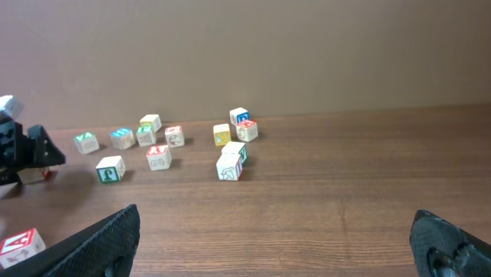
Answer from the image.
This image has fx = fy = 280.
camera range to the cream cube at (159, 156) - 18.2 in
the red-faced cube at (246, 128) distance from viewpoint - 20.8 in
the cream cube at (159, 156) breadth - 1.5 in
